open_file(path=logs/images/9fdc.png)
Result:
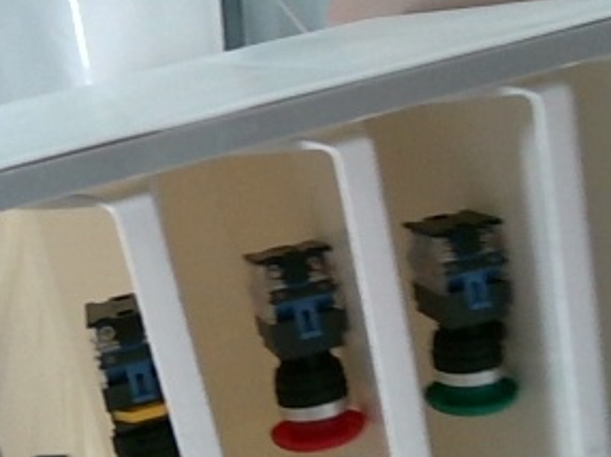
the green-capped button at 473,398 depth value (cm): 33.8
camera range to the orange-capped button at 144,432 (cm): 30.0
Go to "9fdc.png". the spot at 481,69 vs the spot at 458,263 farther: spot at 458,263
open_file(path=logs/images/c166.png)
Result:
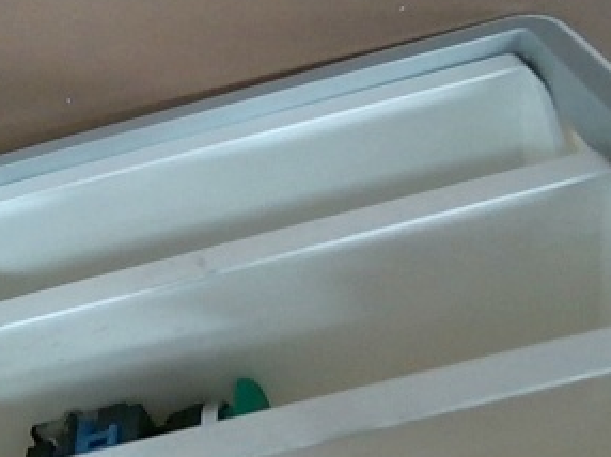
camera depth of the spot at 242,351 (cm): 25.8
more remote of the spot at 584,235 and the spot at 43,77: spot at 43,77
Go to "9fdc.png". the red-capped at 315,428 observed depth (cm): 32.4
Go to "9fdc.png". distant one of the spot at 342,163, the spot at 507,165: spot at 507,165
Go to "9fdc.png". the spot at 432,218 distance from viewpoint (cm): 34.0
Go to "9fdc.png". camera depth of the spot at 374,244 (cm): 25.4
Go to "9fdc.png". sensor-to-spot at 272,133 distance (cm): 23.1
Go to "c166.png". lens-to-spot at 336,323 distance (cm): 25.5
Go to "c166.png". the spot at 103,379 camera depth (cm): 25.9
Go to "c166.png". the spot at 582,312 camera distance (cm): 26.1
